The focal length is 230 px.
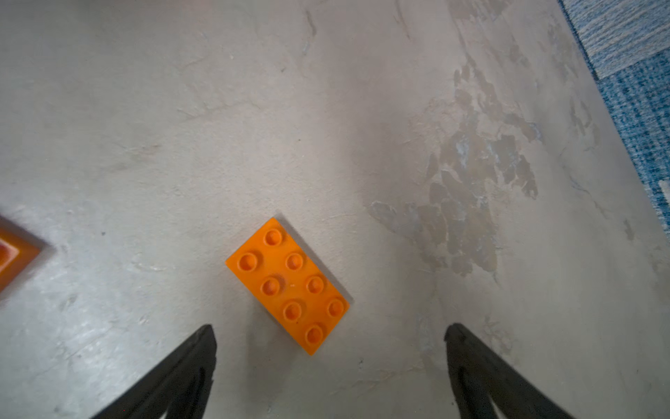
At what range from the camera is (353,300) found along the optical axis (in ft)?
0.48

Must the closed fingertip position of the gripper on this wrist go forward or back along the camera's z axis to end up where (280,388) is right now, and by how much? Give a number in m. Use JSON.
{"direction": "forward", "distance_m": 0.030}

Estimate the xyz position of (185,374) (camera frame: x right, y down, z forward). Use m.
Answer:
(-0.047, 0.050, 0.076)

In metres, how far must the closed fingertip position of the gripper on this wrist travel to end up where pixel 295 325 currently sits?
0.03

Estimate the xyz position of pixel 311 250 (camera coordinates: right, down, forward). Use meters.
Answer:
(-0.012, 0.024, 0.141)

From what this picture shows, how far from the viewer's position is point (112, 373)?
0.341ft

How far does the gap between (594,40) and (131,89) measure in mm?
481

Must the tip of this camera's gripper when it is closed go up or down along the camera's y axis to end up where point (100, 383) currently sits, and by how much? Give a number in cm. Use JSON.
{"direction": "down", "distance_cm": 2.1}

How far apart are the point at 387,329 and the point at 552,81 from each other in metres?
0.30

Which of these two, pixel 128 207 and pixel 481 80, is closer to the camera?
pixel 128 207

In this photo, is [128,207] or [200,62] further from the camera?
[200,62]

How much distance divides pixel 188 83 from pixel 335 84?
8.8 cm

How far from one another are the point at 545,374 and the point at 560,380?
0.02 m

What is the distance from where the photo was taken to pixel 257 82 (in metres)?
0.14

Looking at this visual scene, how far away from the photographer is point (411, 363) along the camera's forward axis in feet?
0.50

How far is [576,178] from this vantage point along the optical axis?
0.24 metres

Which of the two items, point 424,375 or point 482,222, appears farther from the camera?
point 482,222

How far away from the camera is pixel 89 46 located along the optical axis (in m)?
0.12

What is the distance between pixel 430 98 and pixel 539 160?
0.433 feet

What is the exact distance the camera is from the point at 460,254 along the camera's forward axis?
178mm

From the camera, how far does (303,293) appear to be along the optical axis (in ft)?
0.41

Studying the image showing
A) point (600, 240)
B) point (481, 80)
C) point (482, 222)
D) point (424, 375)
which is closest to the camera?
point (424, 375)

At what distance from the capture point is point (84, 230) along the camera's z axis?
0.11 metres

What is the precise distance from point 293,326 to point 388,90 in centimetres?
16.2

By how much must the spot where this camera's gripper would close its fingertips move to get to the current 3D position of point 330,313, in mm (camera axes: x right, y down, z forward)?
(-1, 3, 32)

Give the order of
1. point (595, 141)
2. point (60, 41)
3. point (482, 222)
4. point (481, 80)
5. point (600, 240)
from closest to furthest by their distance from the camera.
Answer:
1. point (60, 41)
2. point (482, 222)
3. point (481, 80)
4. point (600, 240)
5. point (595, 141)

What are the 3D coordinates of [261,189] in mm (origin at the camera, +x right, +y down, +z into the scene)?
(-40, -10, 136)
